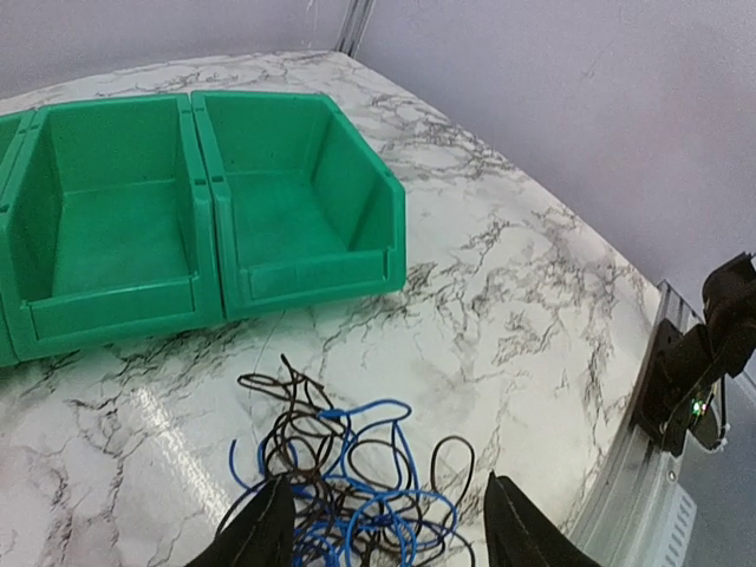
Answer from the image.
Question: Where should a robot be, left or right of the marble, to pull it away from the side edge of the picture it's nearest?
Answer: left

Question: If only the gripper can be moved, which way, left or right, should it go in the camera image to line up with the marble?
Answer: right

